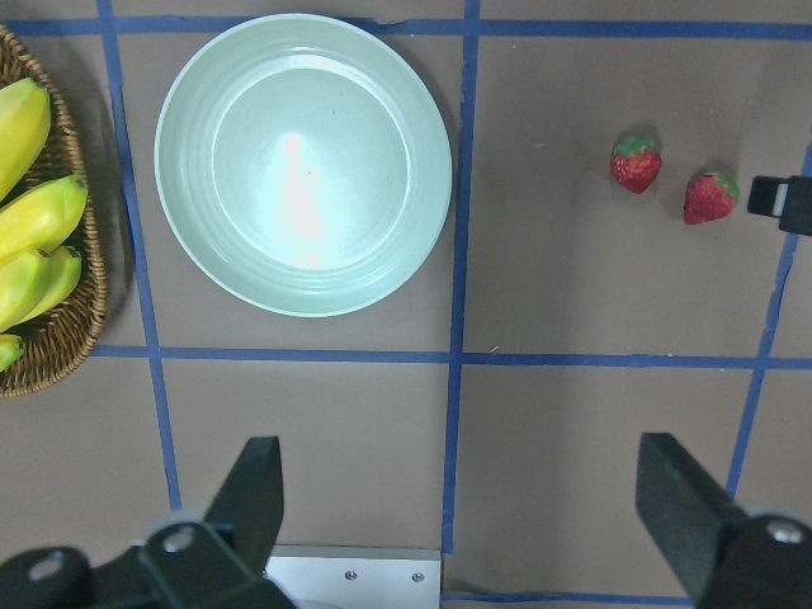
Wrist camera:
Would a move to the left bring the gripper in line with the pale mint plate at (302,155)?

yes

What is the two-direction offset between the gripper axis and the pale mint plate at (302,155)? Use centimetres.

left 9.5 cm, up 8.6 cm

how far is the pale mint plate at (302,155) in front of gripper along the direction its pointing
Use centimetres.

27.1 cm

